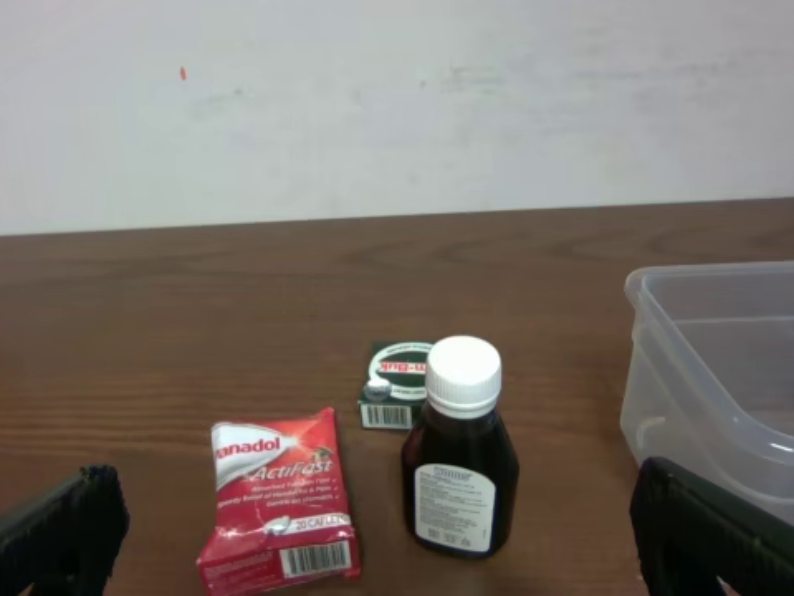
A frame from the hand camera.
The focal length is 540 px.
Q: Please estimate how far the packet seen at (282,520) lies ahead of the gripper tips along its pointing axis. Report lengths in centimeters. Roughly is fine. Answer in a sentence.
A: The along-axis distance from the fingertips to the packet seen at (282,520) works out to 10 centimeters.
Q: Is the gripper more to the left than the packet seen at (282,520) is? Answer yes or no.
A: no
